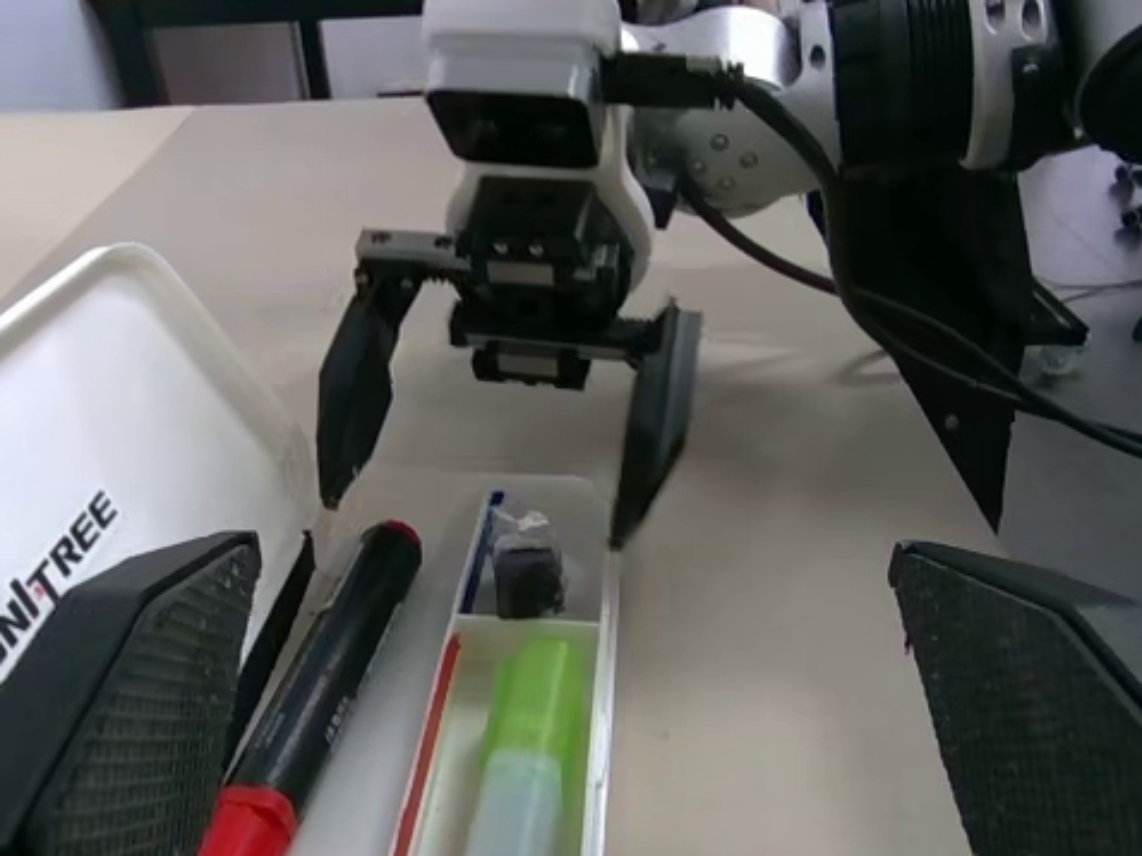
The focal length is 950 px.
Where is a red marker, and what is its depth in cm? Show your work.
Location: (272, 780)
Opposite edges: (254, 730), (324, 762)
Size in pixels = √((324 - 254)² + (762 - 730)²) = 77 px
Actual size ≈ 1.7 cm
Distance from the camera = focal length × actual size / size in pixels = 950 × 1.7 / 77 = 21.0 cm
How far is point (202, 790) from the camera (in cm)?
8.5
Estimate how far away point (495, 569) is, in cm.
26.2
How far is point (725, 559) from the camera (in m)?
0.29
